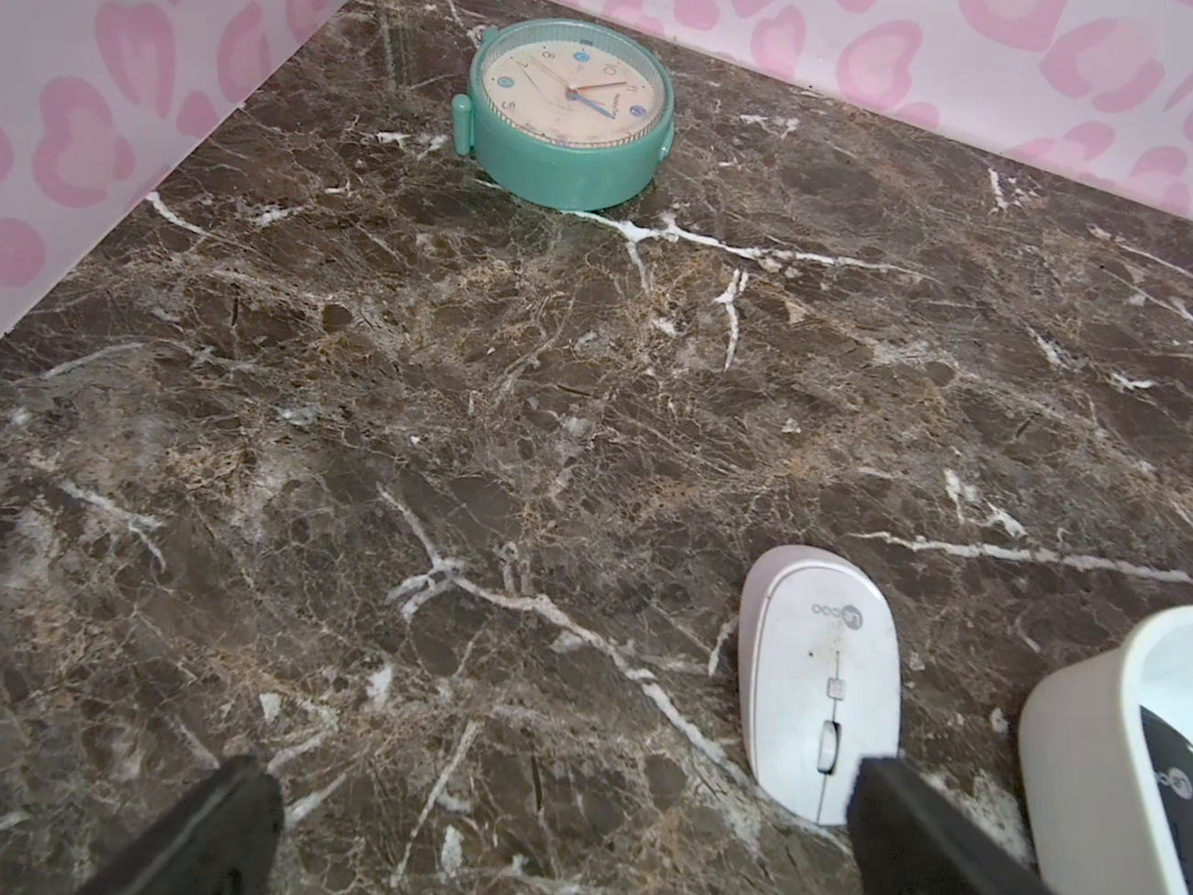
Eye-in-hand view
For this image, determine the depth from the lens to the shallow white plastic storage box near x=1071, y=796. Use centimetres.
About 21.0 centimetres
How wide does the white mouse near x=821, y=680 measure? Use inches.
About 2.4 inches
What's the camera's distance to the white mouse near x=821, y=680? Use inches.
About 8.9 inches
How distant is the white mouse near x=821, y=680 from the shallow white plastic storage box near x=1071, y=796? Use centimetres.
About 8.8 centimetres
